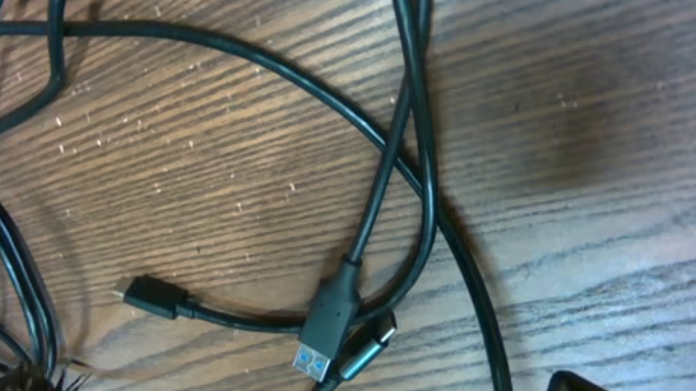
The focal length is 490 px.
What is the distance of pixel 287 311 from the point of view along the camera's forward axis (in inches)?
6.97

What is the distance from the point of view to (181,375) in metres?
0.21

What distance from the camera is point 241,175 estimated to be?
0.538 ft

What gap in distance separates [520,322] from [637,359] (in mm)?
32

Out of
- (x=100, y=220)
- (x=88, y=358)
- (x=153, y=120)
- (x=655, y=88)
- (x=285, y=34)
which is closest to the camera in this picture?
(x=655, y=88)

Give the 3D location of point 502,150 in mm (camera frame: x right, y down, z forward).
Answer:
(41, -12, 138)

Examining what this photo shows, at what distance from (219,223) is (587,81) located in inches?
4.77

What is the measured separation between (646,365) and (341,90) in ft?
0.39

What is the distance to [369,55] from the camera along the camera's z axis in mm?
140

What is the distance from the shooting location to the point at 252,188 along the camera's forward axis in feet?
0.54

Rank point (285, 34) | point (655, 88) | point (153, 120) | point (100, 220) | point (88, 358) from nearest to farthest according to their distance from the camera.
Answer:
point (655, 88), point (285, 34), point (153, 120), point (100, 220), point (88, 358)

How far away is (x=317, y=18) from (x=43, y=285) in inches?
6.99

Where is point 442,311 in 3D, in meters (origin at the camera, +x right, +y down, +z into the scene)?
(0.030, 0.037, 0.159)

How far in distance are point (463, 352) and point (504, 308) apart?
0.02 m

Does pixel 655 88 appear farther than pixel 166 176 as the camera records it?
No

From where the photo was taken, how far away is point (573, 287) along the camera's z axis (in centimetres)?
14.4

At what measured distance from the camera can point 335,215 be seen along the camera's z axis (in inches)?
6.25

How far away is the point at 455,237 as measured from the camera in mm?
146

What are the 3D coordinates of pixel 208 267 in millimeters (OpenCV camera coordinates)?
(-53, 27, 182)

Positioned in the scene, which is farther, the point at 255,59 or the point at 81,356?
the point at 81,356

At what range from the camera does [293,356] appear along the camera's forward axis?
18.3cm

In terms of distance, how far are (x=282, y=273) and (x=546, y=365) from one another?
0.09 meters

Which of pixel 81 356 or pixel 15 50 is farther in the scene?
pixel 81 356
